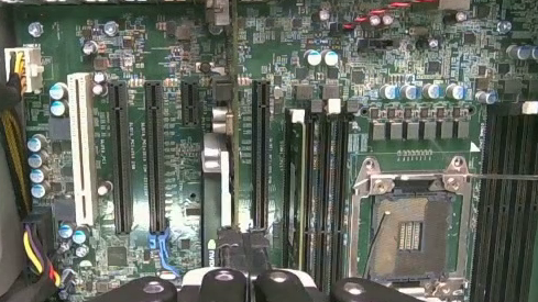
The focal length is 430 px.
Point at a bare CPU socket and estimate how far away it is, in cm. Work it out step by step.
Position in the image: (412, 228)
Opposite edges: (373, 235), (447, 238)
Size in the image = sqrt((447 - 373)^2 + (238 - 235)^2) = 74 px
True size ≈ 4.8 cm
Depth = focal length * true size / size in the image = 430 * 4.8 / 74 = 27.9 cm
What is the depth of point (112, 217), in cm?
25.8
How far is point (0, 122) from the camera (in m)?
0.226
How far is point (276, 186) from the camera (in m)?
0.260
